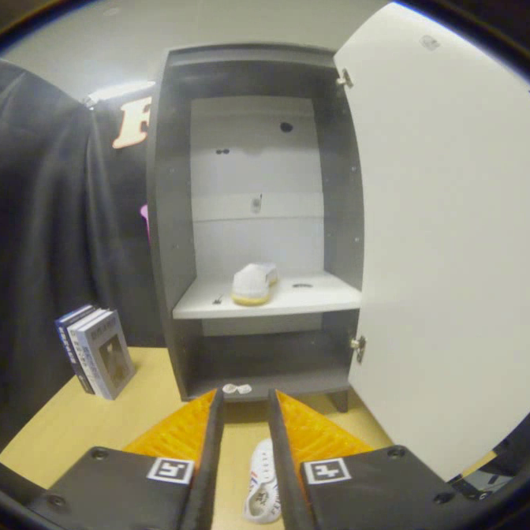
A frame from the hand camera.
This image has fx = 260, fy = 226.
Q: For the shoe @ <257, 278> and the book @ <106, 360>, which is farther from the camera?
A: the book
Q: How wide is the shoe @ <257, 278>, so I know how far to open the claw? A rough figure will do.
A: ~3 inches
